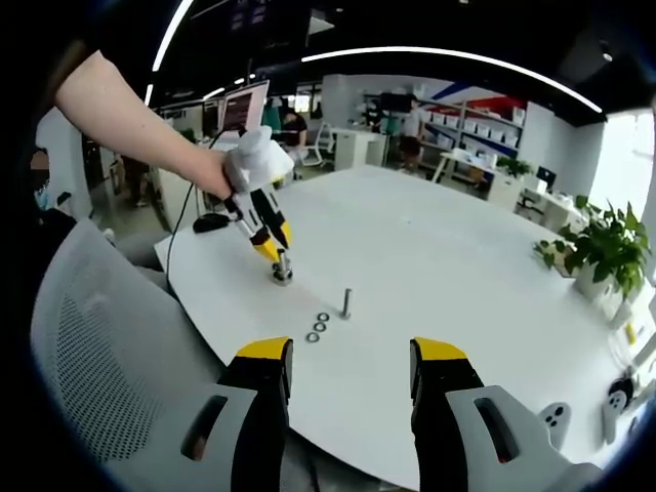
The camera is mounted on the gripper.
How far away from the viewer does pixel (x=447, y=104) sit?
about 4258 mm
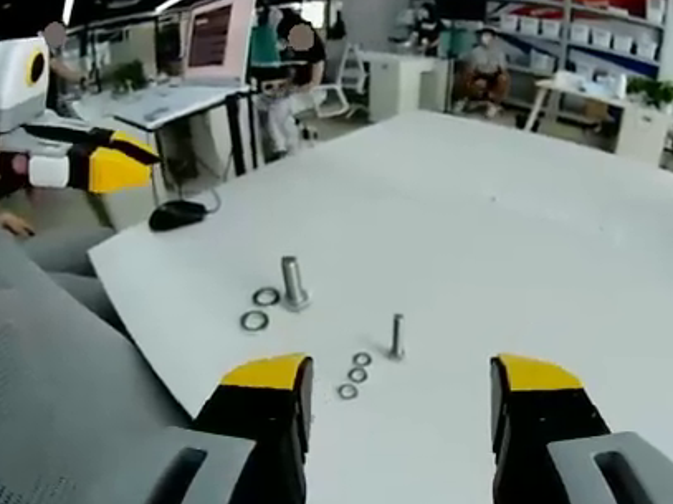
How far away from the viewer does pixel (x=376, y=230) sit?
about 548 mm
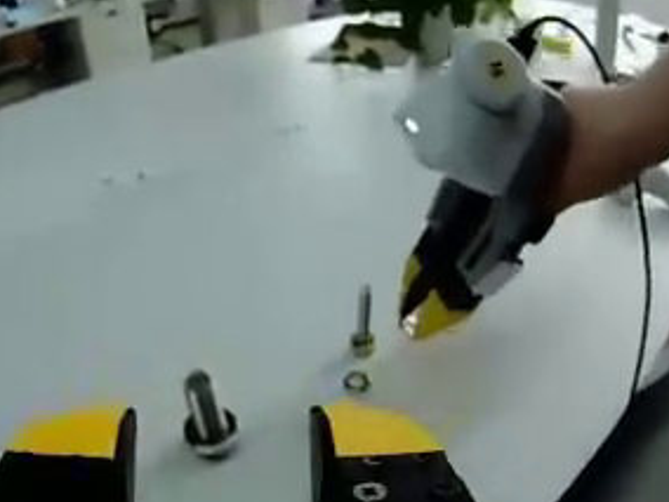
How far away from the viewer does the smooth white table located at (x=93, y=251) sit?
about 488 mm
